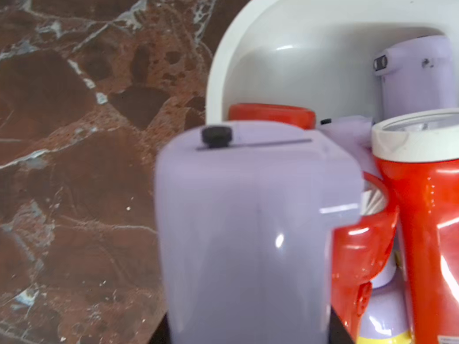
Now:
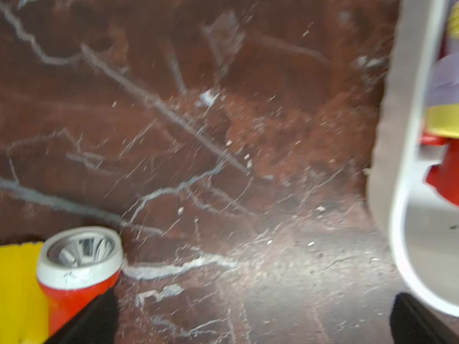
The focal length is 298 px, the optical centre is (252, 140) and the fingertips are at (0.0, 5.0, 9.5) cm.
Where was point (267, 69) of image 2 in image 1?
[90, 254]
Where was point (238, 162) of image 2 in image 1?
out of view
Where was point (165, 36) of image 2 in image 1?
out of view
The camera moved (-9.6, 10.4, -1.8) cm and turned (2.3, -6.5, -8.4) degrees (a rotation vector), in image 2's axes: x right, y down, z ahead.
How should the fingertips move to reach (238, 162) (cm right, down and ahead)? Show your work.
Match in image 1: out of view, so can't triangulate
Estimated depth ≈ 21.2 cm
Right of the camera ≈ -1.0 cm
Down from the camera ≈ 1.4 cm
Offset = (right, down, depth) − fingertips = (-1.0, 1.4, 21.2) − (0.0, 5.0, 9.5) = (-1.0, -3.6, 11.7) cm
Between the fingers? no
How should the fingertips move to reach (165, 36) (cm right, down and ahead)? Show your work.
Match in image 1: out of view, so can't triangulate
Estimated depth ≈ 20.2 cm
Right of the camera ≈ -5.9 cm
Down from the camera ≈ -6.6 cm
Offset = (right, down, depth) − fingertips = (-5.9, -6.6, 20.2) − (0.0, 5.0, 9.5) = (-5.9, -11.6, 10.7) cm
Between the fingers? no
